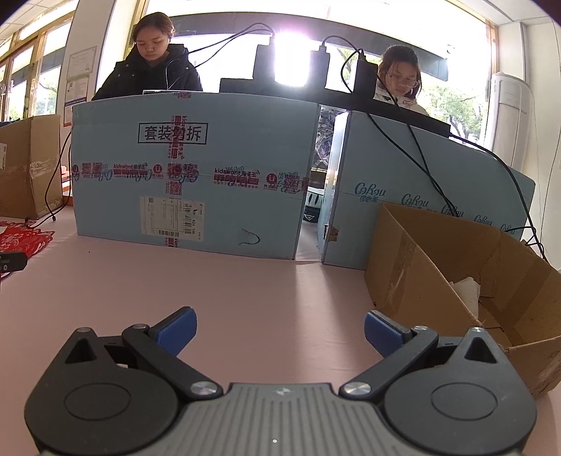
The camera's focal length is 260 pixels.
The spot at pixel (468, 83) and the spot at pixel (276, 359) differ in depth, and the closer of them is the spot at pixel (276, 359).
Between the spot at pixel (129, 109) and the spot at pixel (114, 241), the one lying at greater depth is the spot at pixel (114, 241).
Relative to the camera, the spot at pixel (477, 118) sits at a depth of two hundred seventy-two centimetres.
